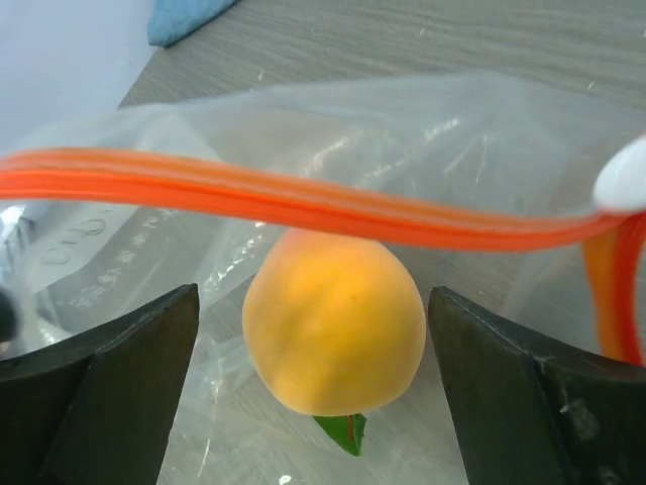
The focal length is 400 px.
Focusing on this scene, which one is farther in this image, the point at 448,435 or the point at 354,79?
the point at 354,79

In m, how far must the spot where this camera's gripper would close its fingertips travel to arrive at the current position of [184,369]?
0.052

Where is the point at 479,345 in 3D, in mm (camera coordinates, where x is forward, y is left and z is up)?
(103, -42, -25)

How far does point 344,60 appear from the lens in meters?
0.327

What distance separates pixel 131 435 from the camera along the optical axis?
97 millimetres

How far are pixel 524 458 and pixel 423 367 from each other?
0.442 ft

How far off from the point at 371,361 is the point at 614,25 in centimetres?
23.3

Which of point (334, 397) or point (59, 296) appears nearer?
point (334, 397)

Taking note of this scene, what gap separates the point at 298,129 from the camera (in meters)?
0.328

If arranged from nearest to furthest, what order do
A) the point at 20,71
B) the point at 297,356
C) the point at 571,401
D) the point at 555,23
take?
the point at 571,401 < the point at 297,356 < the point at 555,23 < the point at 20,71

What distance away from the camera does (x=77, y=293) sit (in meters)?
0.425

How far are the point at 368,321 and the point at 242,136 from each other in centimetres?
26.9

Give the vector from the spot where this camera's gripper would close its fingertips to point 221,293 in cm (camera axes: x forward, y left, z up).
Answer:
(16.4, 7.4, -1.9)

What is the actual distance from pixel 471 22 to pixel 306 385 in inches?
10.47

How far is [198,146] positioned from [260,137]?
0.275ft

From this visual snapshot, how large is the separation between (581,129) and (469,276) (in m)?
0.098

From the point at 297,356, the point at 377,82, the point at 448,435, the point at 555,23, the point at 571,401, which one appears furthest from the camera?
the point at 377,82

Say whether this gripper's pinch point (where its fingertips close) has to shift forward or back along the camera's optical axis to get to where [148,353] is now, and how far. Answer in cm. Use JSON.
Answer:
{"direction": "back", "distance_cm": 4.3}

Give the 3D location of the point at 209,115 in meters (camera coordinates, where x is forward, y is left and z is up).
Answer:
(0.406, 0.111, 0.135)

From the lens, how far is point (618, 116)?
0.667ft

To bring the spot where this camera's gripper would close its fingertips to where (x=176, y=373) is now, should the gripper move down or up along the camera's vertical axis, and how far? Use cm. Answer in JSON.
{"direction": "down", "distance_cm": 2.3}

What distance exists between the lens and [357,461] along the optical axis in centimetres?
21.5

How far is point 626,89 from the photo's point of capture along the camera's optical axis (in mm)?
206

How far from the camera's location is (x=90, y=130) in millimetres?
539

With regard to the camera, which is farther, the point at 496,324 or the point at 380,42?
the point at 380,42

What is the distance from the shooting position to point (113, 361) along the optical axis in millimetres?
89

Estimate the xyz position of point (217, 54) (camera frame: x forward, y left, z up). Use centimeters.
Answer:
(44.2, 11.2, 21.7)
